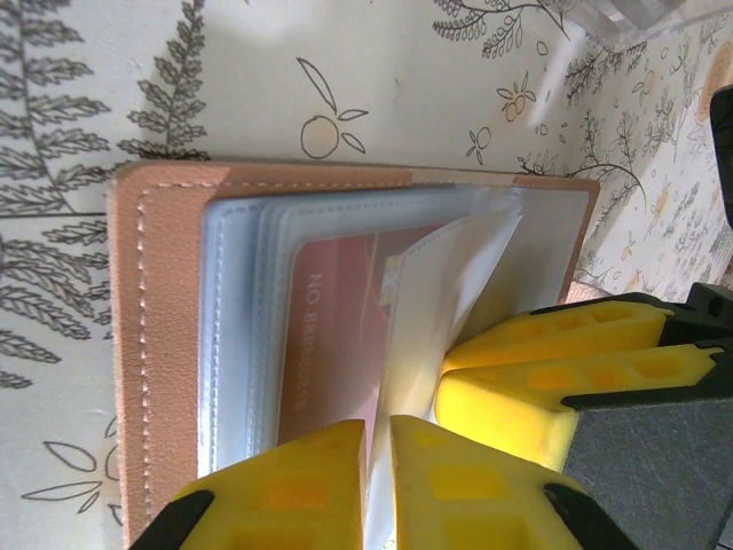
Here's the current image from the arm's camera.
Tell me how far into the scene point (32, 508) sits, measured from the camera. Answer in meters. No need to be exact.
0.07 meters.
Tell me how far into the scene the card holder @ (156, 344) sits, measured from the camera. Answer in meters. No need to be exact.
0.07 meters.
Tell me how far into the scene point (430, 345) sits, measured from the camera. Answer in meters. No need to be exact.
0.11 meters.
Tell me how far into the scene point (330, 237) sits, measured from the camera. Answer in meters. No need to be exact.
0.08 meters.
